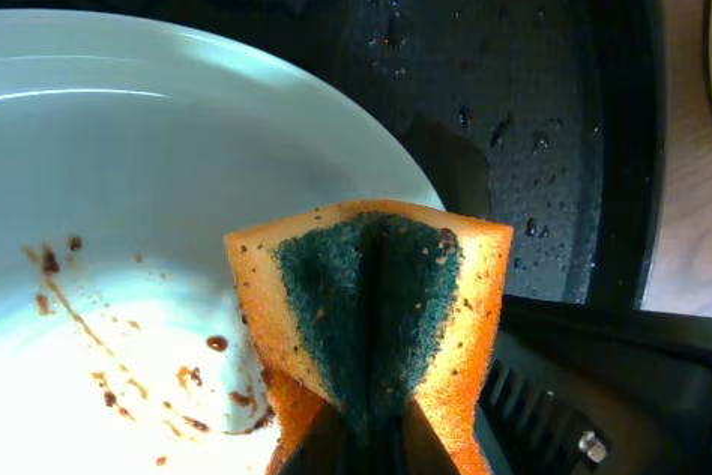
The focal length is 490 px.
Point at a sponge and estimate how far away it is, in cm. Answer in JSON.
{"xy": [370, 275], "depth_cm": 8.3}
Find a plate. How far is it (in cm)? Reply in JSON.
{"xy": [102, 137], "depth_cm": 9.5}
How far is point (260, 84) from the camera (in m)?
0.107
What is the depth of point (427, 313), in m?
0.081
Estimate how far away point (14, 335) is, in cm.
9.4
